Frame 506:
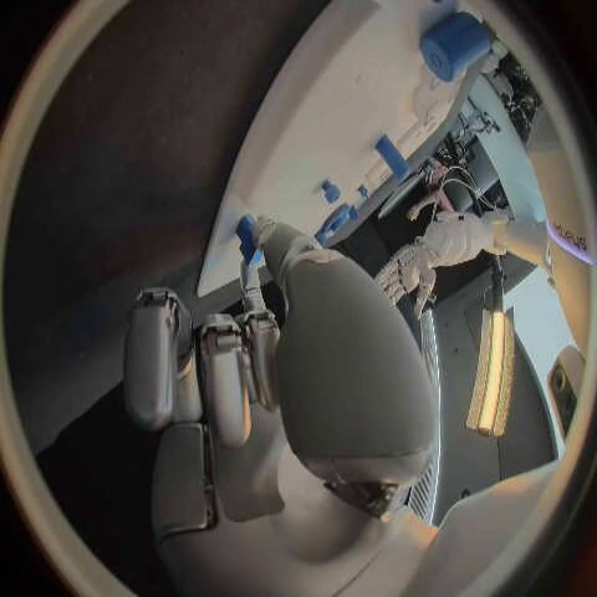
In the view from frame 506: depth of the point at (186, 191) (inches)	3
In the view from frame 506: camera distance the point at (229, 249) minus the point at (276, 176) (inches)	2
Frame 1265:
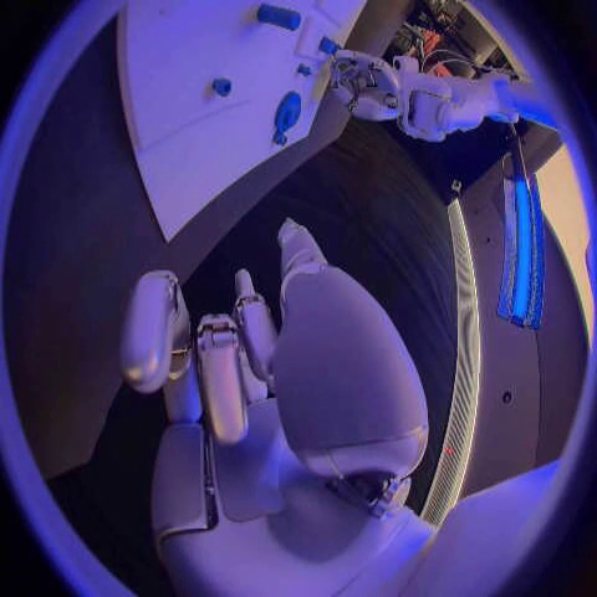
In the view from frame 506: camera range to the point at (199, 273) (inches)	6
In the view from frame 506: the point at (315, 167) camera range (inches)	4
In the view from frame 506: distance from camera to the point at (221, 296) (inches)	9
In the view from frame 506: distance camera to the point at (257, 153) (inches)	3
